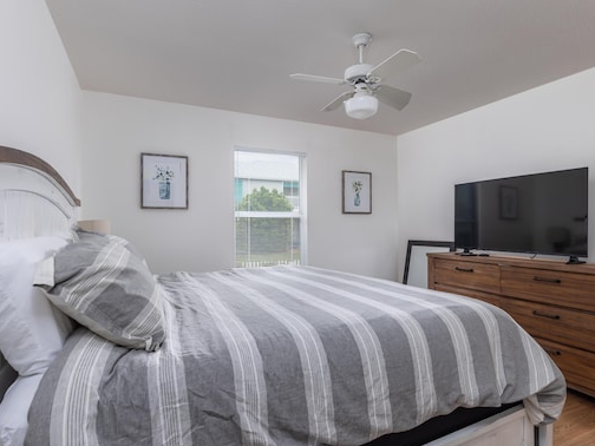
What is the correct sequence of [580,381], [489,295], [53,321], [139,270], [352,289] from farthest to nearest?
[489,295], [580,381], [352,289], [139,270], [53,321]

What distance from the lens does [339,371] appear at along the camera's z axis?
1.20 metres

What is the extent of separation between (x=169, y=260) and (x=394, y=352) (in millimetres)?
2726

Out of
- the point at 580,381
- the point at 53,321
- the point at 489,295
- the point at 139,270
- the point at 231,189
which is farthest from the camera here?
the point at 231,189

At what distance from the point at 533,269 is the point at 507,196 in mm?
719

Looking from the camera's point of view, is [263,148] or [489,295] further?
[263,148]

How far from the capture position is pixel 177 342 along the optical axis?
44.7 inches

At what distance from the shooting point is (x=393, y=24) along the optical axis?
2158 millimetres

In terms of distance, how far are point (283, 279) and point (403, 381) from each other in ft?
4.04

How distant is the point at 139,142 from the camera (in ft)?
11.1

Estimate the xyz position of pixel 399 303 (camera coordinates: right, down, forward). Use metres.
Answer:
(0.47, 0.37, 1.62)

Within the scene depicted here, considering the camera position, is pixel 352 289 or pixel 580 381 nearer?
pixel 352 289

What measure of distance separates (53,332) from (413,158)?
14.1 ft

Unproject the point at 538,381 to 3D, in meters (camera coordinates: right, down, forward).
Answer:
(1.06, 0.70, 1.56)

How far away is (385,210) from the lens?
4.69m

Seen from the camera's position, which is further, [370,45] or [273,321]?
[370,45]

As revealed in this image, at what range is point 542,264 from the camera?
8.59ft

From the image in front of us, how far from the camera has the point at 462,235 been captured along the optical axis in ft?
11.6

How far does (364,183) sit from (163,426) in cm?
395

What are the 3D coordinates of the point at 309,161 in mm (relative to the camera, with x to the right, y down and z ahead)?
(149, -741, 4218)

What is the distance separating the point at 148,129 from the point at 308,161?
1.78 m

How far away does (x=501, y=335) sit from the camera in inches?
61.7

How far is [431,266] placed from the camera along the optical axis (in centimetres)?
366
